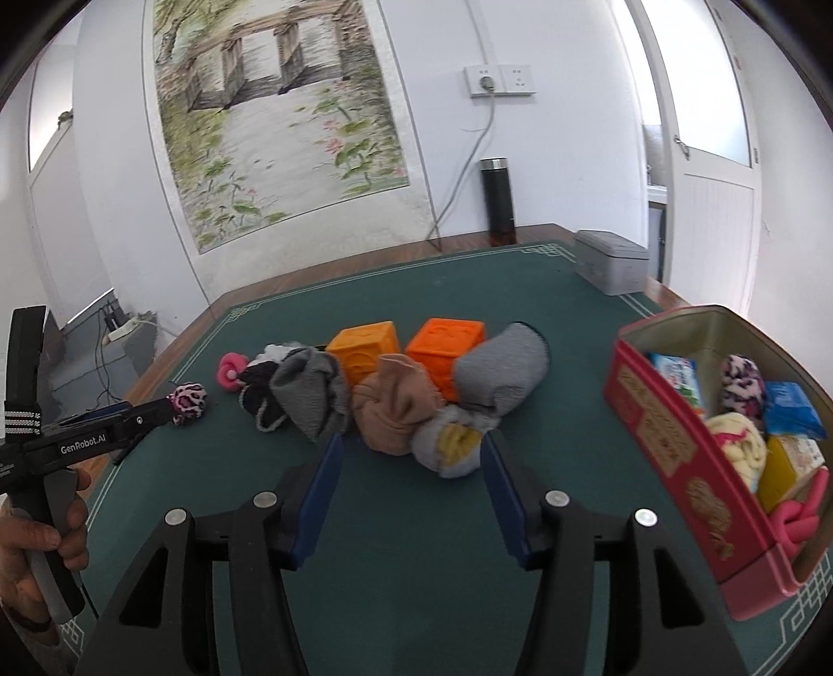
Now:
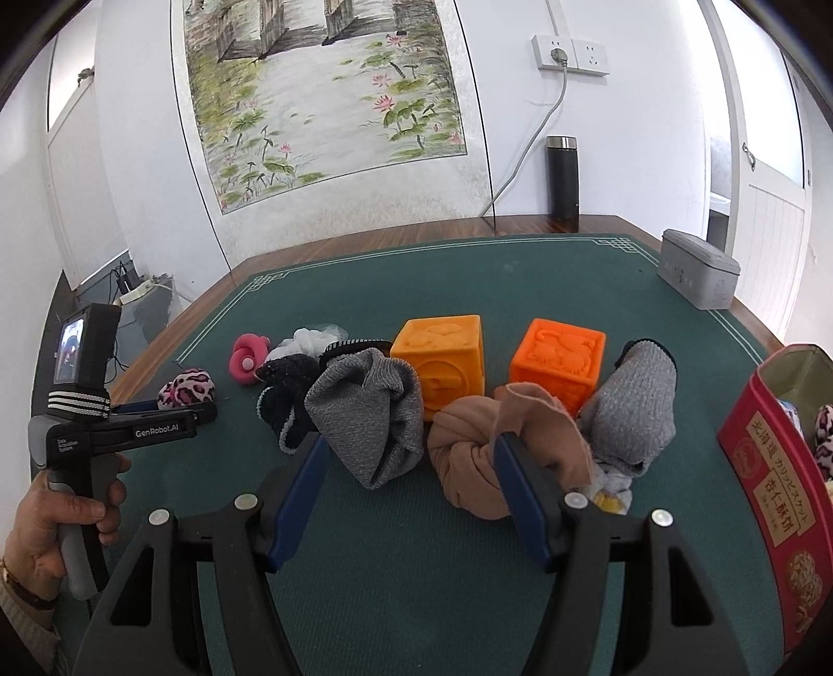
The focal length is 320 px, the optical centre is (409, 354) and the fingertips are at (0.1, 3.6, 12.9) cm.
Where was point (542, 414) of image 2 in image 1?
[401, 370]
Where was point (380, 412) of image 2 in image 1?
[318, 387]
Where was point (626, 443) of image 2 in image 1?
[476, 390]
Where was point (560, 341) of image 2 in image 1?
[447, 331]
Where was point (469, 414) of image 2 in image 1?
[371, 382]
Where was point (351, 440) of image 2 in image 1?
[300, 407]
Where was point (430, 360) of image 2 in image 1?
[352, 353]
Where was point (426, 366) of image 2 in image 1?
[350, 358]
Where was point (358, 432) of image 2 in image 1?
[304, 402]
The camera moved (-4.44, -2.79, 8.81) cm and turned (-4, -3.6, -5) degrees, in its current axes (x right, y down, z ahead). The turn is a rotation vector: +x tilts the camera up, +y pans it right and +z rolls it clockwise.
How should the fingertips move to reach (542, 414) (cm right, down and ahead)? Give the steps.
Same point in image 1: (401, 370)
Lens distortion: too large to triangulate
Estimated depth ~ 11.6 cm
Right of the camera ~ 5.2 cm
Down from the camera ~ 2.3 cm
From the fingertips = (right, down, depth) - fingertips = (5.2, 2.3, 11.6) - (0.1, 3.6, 12.9) = (5.1, -1.3, -1.3) cm
Would closing now pinch that exact spot? no
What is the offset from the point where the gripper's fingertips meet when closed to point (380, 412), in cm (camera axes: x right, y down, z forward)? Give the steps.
Same point in image 1: (318, 387)
Lens distortion: small
Corrected for the turn = (318, 387) rotated by (4, 3.6, 5) degrees = (338, 357)
Disparity in y = 357 - 412 = -55 px
Pixels from centre = 357 - 354 = 3 px
Depth = (focal length * move down - pixels from centre * move ahead) / disparity = (320 * (-2.79) - 3 * 8.81) / (-55) = (-892.8 - 26.43) / (-55) = -919.23 / (-55) = 16.7 cm
Right of the camera = (x - centre x) * depth / focal length = (380 - 409) * 16.7 / 320 = -1.5 cm
Down from the camera = (y - centre y) * depth / focal length = (412 - 354) * 16.7 / 320 = 3.0 cm
From the fingertips = (right, down, depth) - fingertips = (-1.5, 3.0, 16.7) - (0.1, 3.6, 12.9) = (-1.6, -0.6, 3.8) cm
Would closing now pinch that exact spot? no
